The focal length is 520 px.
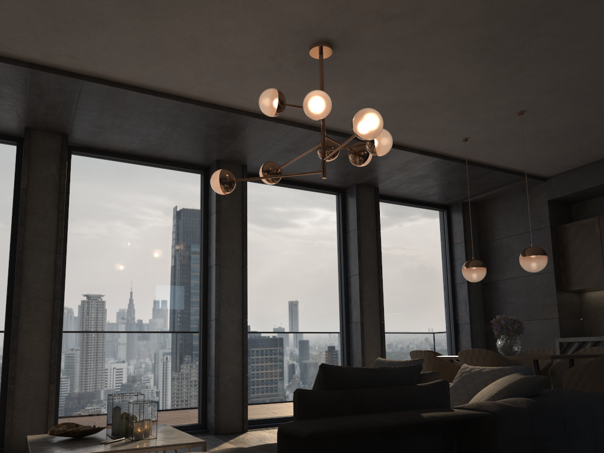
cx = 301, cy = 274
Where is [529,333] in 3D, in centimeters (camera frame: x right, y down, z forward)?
(304, 79, 698)

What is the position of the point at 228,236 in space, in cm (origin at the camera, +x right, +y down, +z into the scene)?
(-83, -42, 586)

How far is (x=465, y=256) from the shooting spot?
7611 millimetres

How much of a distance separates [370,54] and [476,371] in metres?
2.45

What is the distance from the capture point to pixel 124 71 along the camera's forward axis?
4123 millimetres

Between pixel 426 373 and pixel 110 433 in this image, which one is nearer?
pixel 110 433

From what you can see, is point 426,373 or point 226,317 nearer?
point 426,373

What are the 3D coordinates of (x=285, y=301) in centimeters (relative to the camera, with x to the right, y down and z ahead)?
(-20, 34, 640)

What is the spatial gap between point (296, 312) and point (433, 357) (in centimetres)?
222

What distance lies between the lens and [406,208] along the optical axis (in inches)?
299

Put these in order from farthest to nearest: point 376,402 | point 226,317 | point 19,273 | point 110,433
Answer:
point 226,317 → point 19,273 → point 110,433 → point 376,402

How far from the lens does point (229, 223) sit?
19.3ft

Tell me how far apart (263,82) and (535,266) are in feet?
9.40

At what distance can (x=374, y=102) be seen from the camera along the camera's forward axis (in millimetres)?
4720

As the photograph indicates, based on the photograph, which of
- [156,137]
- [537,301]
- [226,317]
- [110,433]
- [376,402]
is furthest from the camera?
[537,301]

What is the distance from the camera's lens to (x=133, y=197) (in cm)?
567

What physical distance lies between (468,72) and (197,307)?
11.8 ft

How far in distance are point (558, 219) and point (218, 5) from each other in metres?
5.39

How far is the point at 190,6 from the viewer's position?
337 cm

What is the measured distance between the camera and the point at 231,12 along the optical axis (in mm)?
3431

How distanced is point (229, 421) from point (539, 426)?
12.8 ft

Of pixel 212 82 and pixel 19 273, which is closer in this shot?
pixel 212 82

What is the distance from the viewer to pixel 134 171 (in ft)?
18.8
